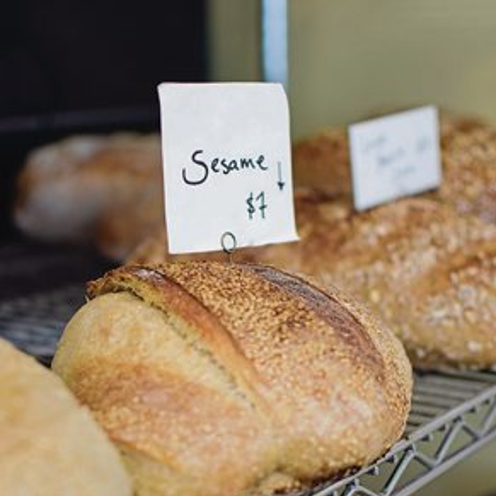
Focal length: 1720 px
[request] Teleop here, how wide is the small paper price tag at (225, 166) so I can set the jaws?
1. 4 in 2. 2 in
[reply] 2
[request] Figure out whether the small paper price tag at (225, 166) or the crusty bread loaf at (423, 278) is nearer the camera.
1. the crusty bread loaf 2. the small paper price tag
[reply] 2
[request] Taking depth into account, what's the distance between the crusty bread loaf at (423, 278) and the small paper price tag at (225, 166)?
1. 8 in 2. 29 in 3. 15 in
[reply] 1
